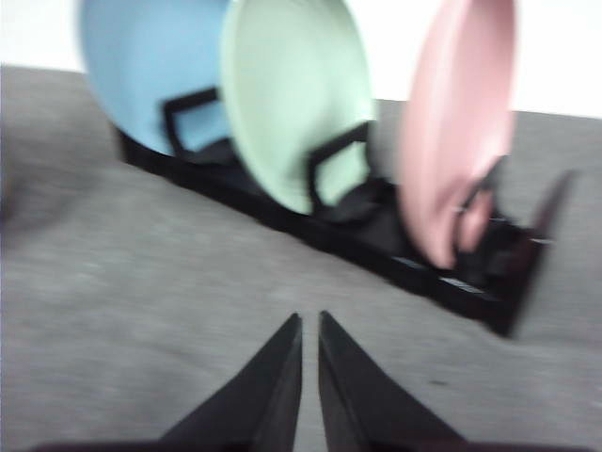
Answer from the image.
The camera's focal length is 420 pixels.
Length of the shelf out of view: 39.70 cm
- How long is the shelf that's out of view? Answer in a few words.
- 39.70 cm
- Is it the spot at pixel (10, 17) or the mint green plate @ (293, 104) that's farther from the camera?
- The spot at pixel (10, 17)
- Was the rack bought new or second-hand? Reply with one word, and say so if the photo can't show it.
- Unknown
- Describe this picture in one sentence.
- Blue, green and pink plates stand upright in a black rack on a grey surface, with the dark tips of a gripper at the bottom edge.
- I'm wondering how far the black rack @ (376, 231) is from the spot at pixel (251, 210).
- 11.2 cm
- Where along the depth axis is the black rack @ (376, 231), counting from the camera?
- 37.2 cm
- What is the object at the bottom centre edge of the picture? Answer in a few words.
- The tips of a black gripper
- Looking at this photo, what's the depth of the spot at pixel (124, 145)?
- 43.7 cm
